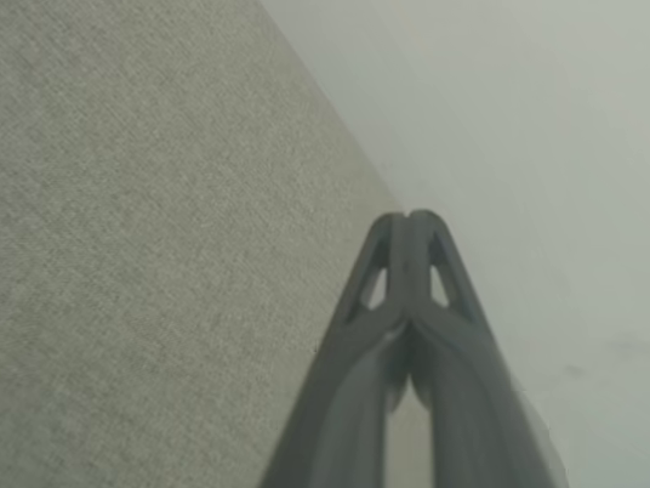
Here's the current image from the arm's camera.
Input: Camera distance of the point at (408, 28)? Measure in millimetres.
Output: 593 mm
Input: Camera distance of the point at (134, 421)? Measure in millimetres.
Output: 207 mm
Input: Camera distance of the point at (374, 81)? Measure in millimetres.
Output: 642 mm
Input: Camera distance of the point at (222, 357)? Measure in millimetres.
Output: 246 mm
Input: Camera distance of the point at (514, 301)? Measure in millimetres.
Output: 830 mm
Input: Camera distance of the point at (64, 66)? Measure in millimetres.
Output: 225 mm
